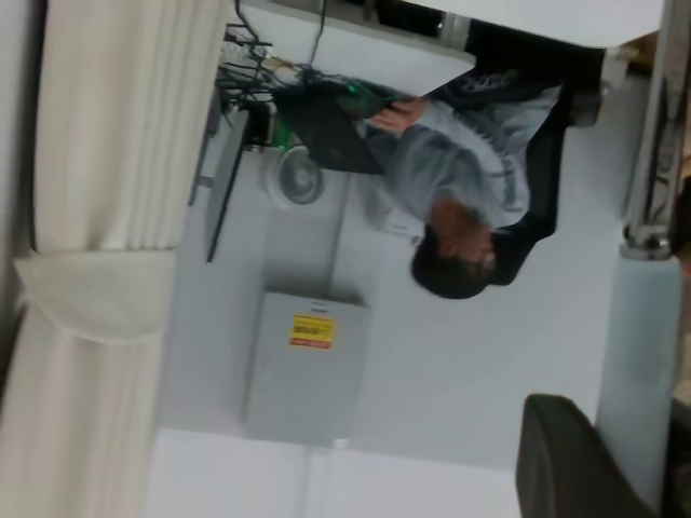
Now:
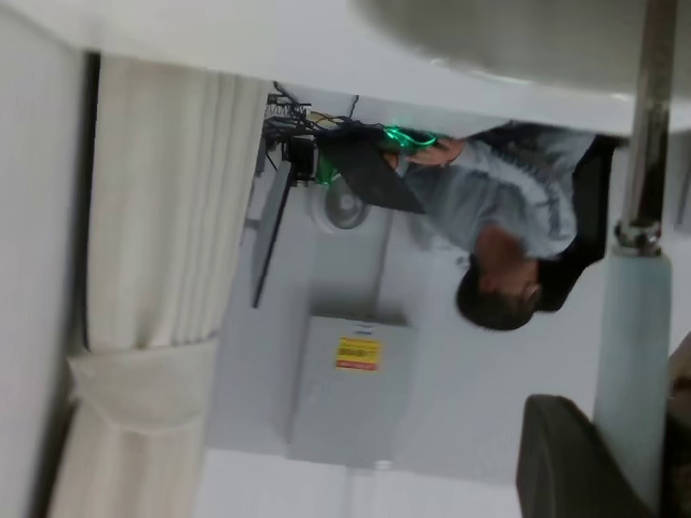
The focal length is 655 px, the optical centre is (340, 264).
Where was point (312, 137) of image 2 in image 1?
[269, 96]
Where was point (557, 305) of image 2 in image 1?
[508, 280]
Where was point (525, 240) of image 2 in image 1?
[479, 210]
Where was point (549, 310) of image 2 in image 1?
[499, 284]
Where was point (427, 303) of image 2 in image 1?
[380, 283]
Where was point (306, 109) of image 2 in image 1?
[266, 51]
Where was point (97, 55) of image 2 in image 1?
out of view
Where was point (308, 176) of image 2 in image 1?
[263, 141]
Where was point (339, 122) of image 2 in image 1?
[299, 71]
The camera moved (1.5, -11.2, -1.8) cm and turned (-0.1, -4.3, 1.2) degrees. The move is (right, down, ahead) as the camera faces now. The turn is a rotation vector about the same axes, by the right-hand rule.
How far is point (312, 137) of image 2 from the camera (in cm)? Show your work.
In image 1: (269, 96)
Lens distortion: small
With the camera's turn undone = (269, 96) rotated by (0.1, 4.3, -1.2) degrees = (315, 97)
Parallax in y = 97 - 137 = -40 px
Pixels from centre = 97 - 264 = -167 px
Depth = (focal length · move down - pixels from centre · move ahead) / parallax = (655 · (-11.2) - (-167) · (-1.8)) / (-40) = (-7336 - 300.6) / (-40) = -7636.6 / (-40) = 190.9 cm
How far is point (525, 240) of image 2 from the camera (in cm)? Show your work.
In image 1: (479, 210)
Lens distortion: small
With the camera's turn undone = (479, 210) rotated by (0.1, 4.3, -1.2) degrees = (530, 204)
Parallax in y = 204 - 240 = -36 px
Pixels from centre = 204 - 264 = -60 px
Depth = (focal length · move down - pixels from centre · move ahead) / parallax = (655 · (-11.2) - (-60) · (-1.8)) / (-36) = (-7336 - 108) / (-36) = -7444 / (-36) = 206.8 cm
